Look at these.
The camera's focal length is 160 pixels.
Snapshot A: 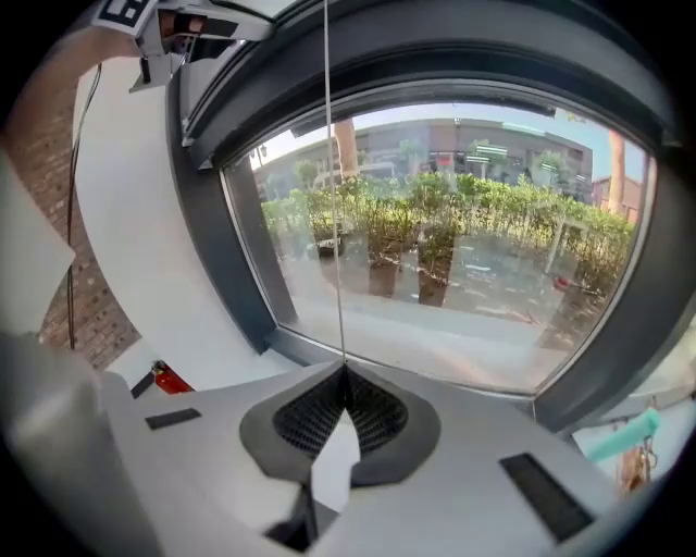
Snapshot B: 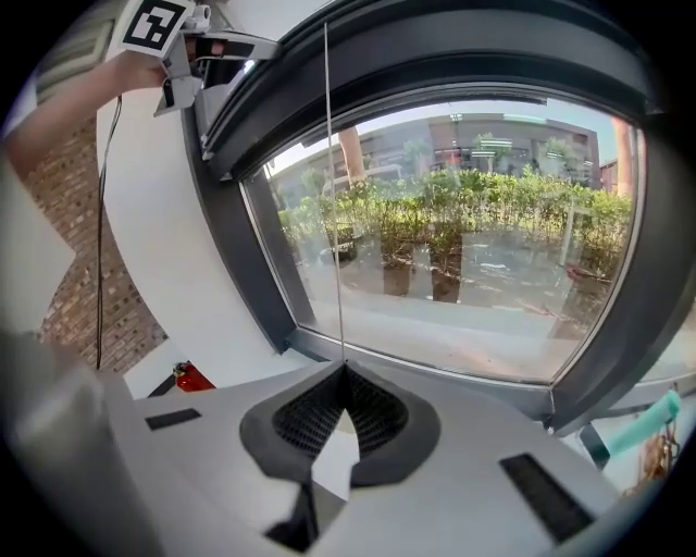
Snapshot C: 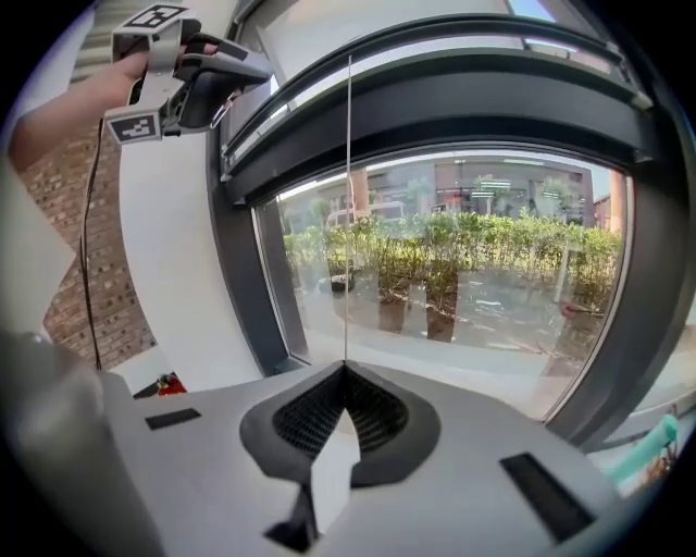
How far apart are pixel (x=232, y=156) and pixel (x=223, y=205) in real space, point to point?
139 mm
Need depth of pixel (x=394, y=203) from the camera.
303 mm
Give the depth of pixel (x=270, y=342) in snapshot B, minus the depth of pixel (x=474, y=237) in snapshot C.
315 mm
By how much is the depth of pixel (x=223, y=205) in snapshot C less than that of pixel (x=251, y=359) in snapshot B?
145 mm
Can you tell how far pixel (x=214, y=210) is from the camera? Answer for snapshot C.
361 mm
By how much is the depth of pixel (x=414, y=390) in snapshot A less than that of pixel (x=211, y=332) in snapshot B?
334 mm
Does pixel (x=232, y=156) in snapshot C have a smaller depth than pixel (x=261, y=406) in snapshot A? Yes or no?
no
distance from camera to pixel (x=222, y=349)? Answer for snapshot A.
446 mm
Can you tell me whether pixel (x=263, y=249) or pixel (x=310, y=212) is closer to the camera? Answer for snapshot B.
pixel (x=310, y=212)
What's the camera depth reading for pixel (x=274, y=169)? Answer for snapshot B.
357 mm
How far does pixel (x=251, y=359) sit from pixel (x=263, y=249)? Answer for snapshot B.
396 mm
